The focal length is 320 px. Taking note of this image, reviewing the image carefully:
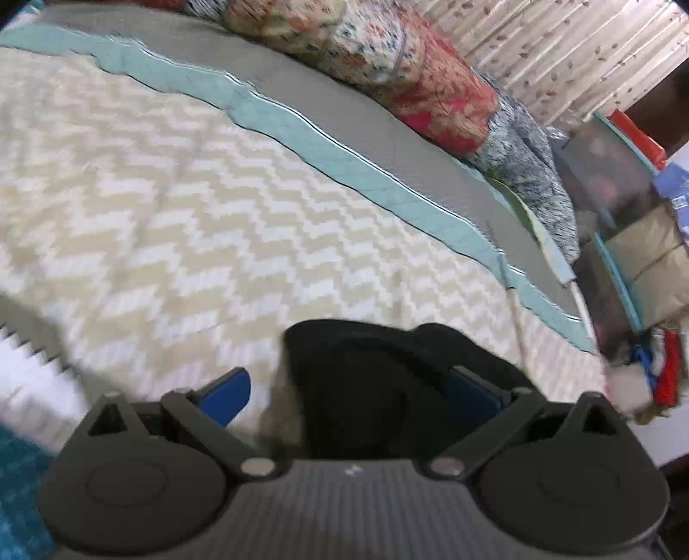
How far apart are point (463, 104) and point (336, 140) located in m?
0.341

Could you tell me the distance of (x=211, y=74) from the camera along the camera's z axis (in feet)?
0.918

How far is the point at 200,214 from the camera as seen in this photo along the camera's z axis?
0.195 m

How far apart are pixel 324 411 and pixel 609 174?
133.1 cm

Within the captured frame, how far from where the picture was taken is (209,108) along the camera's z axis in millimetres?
251

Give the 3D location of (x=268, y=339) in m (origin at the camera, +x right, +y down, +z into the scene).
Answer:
(-0.050, 0.026, 0.185)

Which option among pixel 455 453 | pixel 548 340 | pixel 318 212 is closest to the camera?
pixel 455 453

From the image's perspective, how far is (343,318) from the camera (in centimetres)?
23.3

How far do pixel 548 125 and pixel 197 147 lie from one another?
58.21 inches

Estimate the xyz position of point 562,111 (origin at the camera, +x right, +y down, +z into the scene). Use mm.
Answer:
(929, -813, 1015)

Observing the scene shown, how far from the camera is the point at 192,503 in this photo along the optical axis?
47 millimetres

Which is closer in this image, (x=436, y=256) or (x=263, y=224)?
(x=263, y=224)

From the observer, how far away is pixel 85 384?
104 millimetres

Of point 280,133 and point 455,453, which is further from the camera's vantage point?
point 280,133

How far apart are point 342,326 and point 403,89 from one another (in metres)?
0.485

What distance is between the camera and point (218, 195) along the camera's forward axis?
0.213 m

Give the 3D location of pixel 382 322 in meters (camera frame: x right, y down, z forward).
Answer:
(0.024, 0.021, 0.255)

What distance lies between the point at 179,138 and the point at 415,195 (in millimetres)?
301

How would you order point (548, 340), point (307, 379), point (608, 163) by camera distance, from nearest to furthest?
point (307, 379) < point (548, 340) < point (608, 163)

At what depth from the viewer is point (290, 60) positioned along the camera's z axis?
40.9cm

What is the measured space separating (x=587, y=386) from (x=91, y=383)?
0.698 metres

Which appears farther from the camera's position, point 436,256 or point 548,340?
point 548,340

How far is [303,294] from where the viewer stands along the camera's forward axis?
0.222 meters
